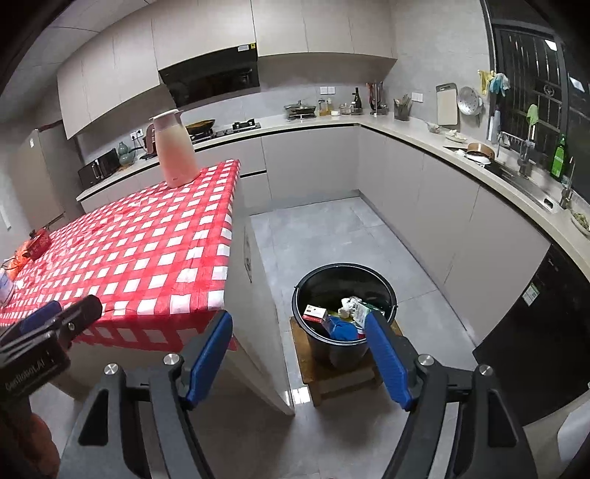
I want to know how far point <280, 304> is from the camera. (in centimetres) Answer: 135 centimetres.
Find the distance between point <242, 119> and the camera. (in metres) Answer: 2.04 metres.
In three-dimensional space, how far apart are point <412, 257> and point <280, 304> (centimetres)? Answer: 101 centimetres.
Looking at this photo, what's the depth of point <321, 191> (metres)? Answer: 2.16 metres.
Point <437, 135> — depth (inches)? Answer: 48 inches.
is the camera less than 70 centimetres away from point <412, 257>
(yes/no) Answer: No.
